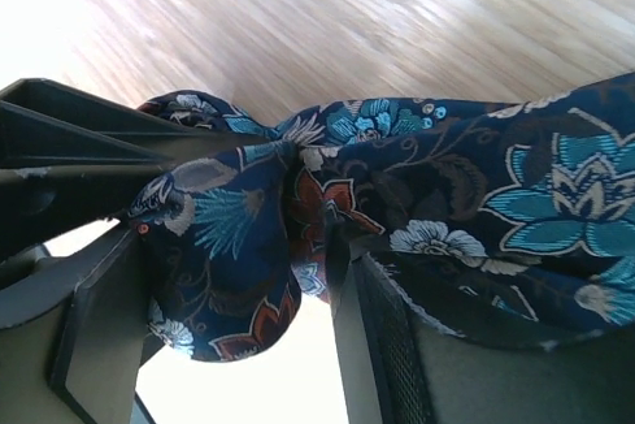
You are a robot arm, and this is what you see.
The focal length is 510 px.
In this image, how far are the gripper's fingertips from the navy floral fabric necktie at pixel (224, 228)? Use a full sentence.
The navy floral fabric necktie at pixel (224, 228) is located 1.3 in from the end effector's fingertips.

